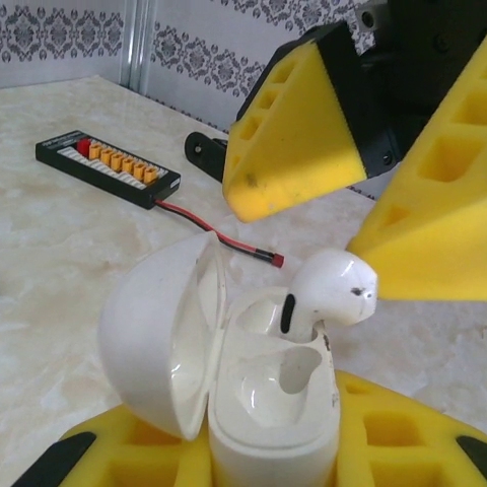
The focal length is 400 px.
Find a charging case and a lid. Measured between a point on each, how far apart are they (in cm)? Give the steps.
Charging case: pixel (180, 354), depth ≈ 6.0 cm
Lid: pixel (161, 320), depth ≈ 5.6 cm
Gap across the image ≈ 0.6 cm
Depth gap = 6.0 - 5.6 = 0.4 cm
Straight-line distance = √(gap across the image² + depth gap²) = √(0.6² + 0.4²) = 0.7 cm
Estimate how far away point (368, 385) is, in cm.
7.9
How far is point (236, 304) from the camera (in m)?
0.084
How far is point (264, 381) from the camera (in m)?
0.067
